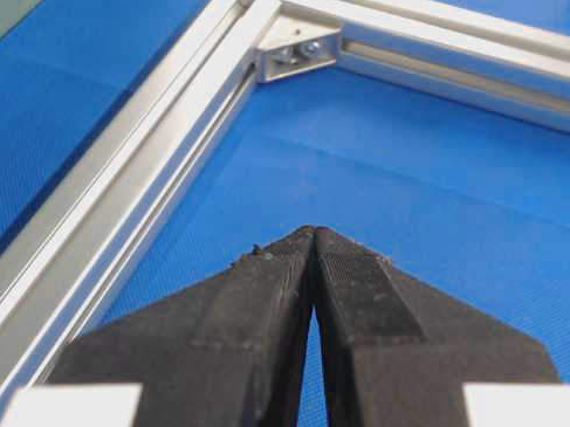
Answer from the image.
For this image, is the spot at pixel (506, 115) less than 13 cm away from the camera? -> no
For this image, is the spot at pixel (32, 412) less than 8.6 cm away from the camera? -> yes
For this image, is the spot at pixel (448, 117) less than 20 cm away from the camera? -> no
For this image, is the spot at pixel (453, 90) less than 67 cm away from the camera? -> yes
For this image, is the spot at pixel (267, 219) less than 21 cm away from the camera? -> no
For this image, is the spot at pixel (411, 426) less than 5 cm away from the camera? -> no
